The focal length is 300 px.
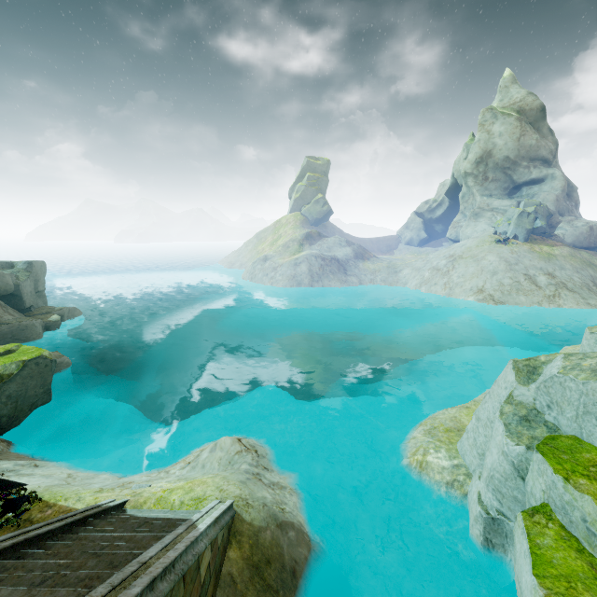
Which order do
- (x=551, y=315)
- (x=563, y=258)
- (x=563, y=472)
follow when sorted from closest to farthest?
(x=563, y=472) < (x=551, y=315) < (x=563, y=258)

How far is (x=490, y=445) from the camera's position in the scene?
7.92 meters

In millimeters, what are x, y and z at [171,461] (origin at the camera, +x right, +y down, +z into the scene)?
(-4582, 5858, 10742)

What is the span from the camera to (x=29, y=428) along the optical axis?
13.6m

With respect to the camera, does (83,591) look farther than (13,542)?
No

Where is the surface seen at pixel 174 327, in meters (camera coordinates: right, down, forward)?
(-18.26, 4.34, 44.09)

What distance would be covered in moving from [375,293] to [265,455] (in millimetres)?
35902

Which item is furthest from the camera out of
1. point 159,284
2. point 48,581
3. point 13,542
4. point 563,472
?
point 159,284

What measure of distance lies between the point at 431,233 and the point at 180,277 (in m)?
59.6

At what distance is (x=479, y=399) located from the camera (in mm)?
13578

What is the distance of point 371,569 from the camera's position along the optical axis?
7578 mm

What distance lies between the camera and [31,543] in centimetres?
467

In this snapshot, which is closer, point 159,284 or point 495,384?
point 495,384

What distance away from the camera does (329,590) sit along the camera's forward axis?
707cm

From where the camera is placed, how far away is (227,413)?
1385cm

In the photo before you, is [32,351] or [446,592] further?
[32,351]

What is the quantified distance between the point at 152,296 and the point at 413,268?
178ft

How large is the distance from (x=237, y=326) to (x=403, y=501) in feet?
99.2

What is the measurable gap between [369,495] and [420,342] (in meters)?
23.8

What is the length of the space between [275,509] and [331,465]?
12.1 ft

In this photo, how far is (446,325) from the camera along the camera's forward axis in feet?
107

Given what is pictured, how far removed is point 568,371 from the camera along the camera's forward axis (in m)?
7.05

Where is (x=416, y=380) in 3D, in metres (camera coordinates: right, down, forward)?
(7.79, 5.39, 19.70)
